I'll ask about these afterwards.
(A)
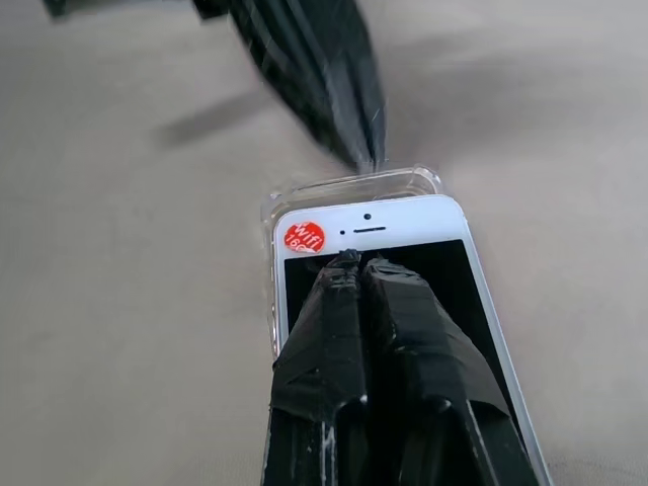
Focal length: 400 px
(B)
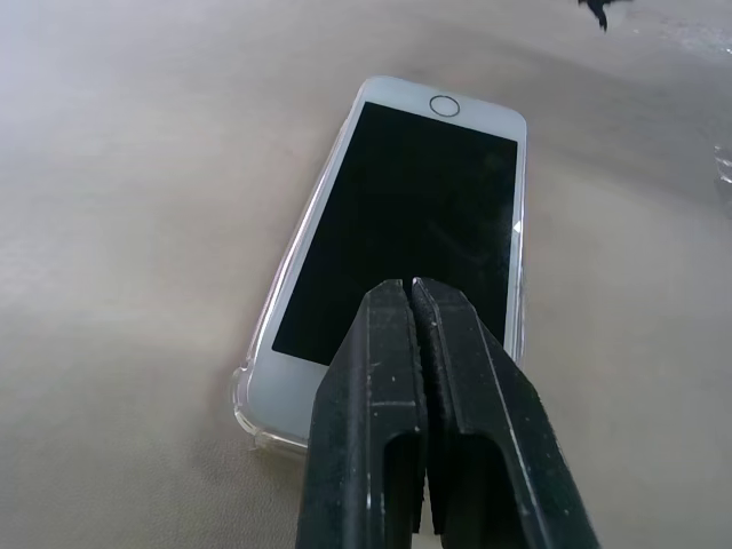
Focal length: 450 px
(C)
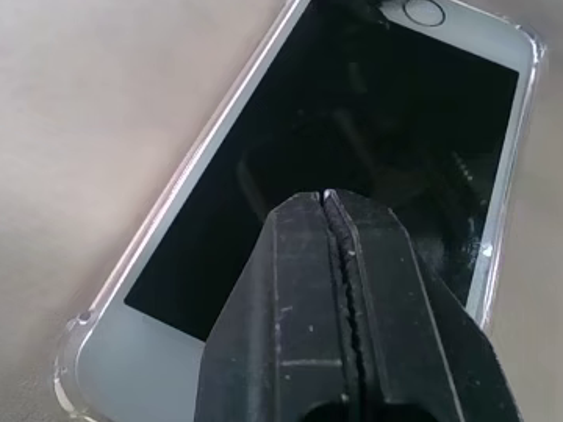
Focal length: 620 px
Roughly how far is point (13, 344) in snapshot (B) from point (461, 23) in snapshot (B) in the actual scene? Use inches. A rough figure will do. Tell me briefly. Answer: About 8 in apart.
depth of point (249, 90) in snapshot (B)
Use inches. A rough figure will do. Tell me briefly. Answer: About 6 in from the camera.
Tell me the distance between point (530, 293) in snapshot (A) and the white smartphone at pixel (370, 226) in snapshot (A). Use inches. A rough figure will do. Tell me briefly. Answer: 2 in
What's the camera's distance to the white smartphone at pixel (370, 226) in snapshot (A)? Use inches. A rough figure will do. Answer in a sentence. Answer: It's 5 in away.
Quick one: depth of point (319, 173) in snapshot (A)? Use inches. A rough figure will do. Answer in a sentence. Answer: Point (319, 173) in snapshot (A) sits about 5 in away.
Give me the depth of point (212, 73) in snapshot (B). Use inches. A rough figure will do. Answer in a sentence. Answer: I'd say 6 in.
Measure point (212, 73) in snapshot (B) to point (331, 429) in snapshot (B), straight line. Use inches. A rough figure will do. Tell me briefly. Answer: 5 in
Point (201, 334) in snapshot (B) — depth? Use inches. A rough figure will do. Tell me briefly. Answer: Around 4 in.
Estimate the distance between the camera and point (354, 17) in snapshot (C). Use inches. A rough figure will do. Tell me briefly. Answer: 5 in from the camera.
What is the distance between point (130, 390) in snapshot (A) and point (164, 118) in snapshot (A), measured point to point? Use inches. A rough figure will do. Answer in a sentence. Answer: They're about 4 in apart.
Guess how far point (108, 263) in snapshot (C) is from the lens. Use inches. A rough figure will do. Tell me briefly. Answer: Somewhere near 4 in.
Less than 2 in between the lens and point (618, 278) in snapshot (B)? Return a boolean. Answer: False
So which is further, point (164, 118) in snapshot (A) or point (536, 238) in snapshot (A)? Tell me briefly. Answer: Point (164, 118) in snapshot (A).
